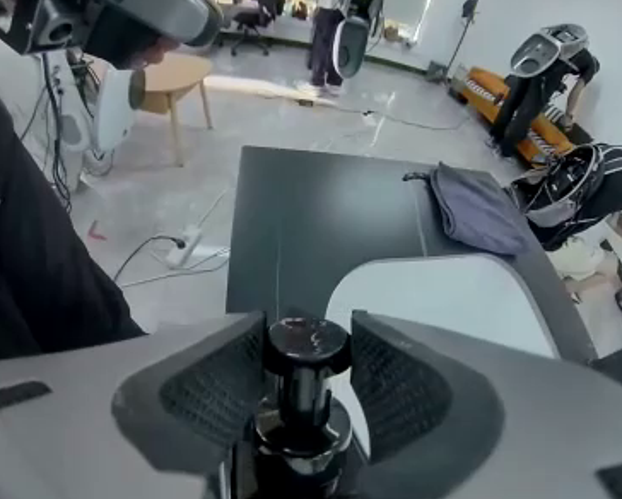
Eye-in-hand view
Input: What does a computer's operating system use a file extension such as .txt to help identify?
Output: The type of file
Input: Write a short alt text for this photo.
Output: A gripper holds a black cylindrical object near a dark table in a bright workspace.
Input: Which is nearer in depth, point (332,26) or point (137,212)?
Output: point (137,212)
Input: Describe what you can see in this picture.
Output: Two gripper jaws close around a shiny black object in front of a dark table with a white board and a folded dark cloth on it, while people and equipment are visible around a room with a pale, glossy floor.
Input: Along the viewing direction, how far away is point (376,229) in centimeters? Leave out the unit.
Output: 30.7
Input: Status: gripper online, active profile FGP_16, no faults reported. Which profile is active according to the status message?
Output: The active profile is FGP_16.
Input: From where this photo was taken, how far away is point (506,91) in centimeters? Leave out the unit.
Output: 209.9
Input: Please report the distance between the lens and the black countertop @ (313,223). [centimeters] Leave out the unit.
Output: 29.2
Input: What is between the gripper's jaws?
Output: A shiny black cylindrical object
